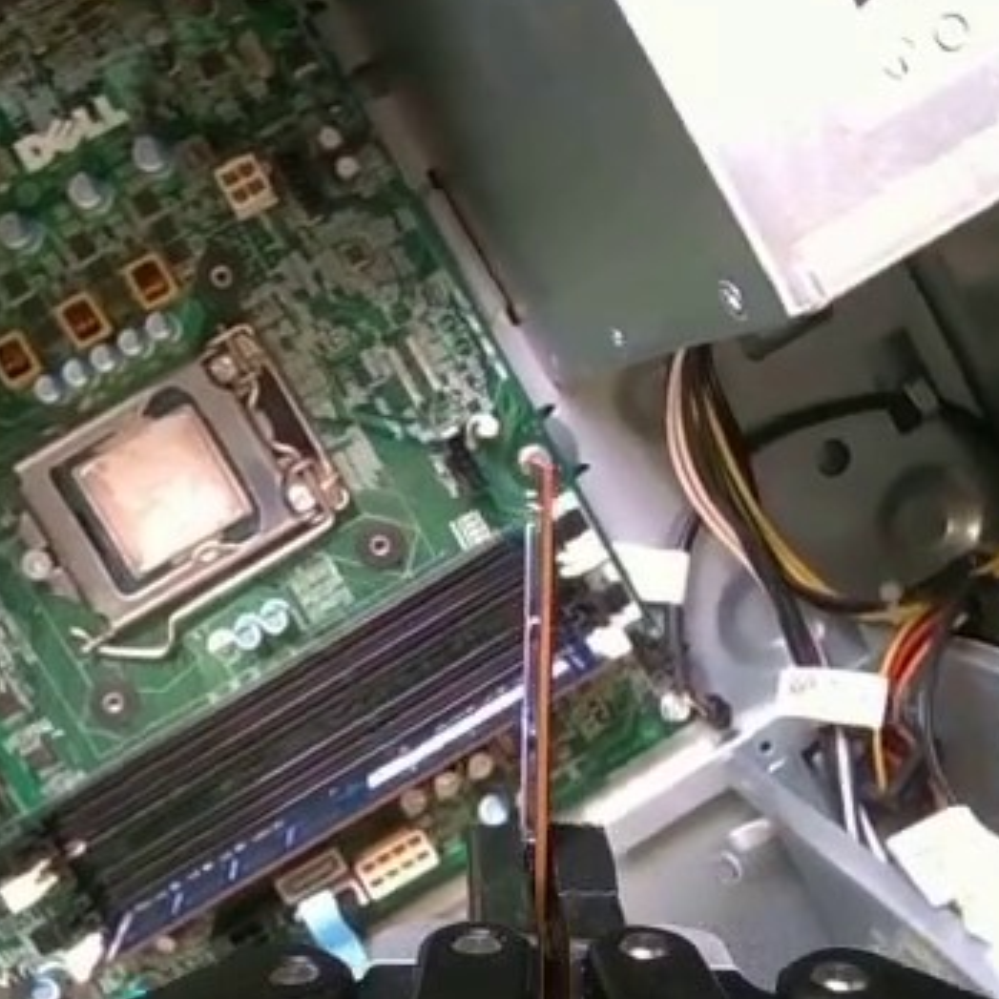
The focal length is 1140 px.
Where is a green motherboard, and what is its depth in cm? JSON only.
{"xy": [84, 407], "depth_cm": 26.7}
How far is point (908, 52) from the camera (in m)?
0.138
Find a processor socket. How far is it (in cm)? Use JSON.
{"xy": [198, 482], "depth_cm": 26.8}
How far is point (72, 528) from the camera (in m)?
0.266
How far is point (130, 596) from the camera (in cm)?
26.9
